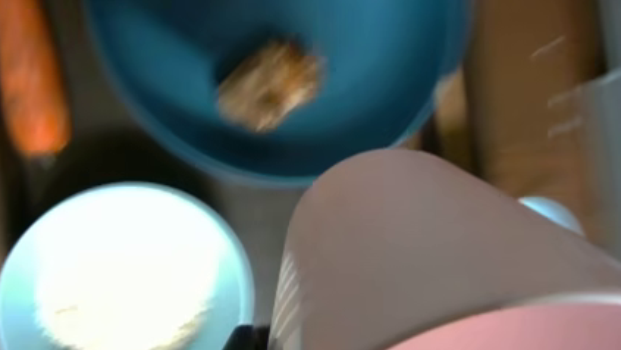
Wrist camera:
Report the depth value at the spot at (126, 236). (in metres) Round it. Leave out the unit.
0.25
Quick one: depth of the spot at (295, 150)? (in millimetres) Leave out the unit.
276
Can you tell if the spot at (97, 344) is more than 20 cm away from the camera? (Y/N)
Y
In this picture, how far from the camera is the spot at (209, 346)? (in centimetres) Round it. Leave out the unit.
26
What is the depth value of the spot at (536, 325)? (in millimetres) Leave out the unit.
106
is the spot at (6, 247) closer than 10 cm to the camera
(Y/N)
N
